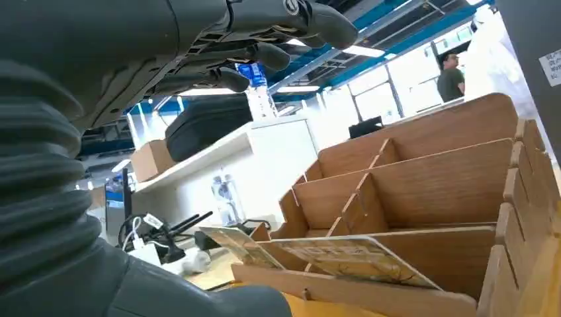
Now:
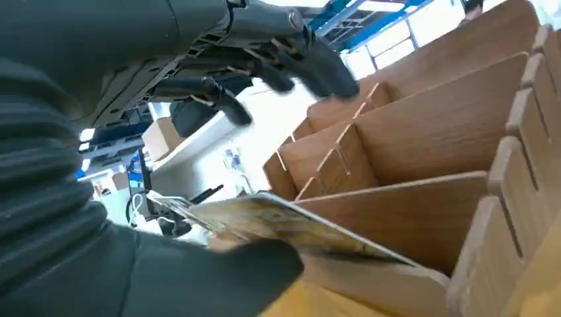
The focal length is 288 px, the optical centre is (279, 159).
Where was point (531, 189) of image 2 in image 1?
[521, 239]
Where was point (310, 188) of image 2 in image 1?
[338, 226]
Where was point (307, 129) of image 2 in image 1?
[318, 171]
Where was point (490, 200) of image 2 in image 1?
[499, 248]
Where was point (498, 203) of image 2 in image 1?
[504, 250]
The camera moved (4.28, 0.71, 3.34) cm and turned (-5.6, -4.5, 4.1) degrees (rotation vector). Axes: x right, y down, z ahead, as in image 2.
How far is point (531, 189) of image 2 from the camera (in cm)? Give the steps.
Match in image 1: (521, 239)
Lens distortion: small
Without the rotation = (521, 239) rotated by (5.6, 4.5, -4.1) degrees = (561, 195)
Shift in x = 561 - 531 = 30 px
Pixels from centre = 561 - 279 = 282 px
Depth = (focal length * move right - pixels from centre * move ahead) / shift = (288 * 4.28 - 282 * 3.34) / 30 = (1232.64 - 941.88) / 30 = 290.76 / 30 = 9.7 cm
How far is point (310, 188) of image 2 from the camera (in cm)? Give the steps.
Match in image 1: (338, 226)
Lens distortion: small
Without the rotation = (338, 226) rotated by (5.6, 4.5, -4.1) degrees = (364, 193)
Shift in x = 364 - 310 = 54 px
Pixels from centre = 364 - 279 = 85 px
Depth = (focal length * move right - pixels from centre * move ahead) / shift = (288 * 4.28 - 85 * 3.34) / 54 = (1232.64 - 283.9) / 54 = 948.74 / 54 = 17.6 cm
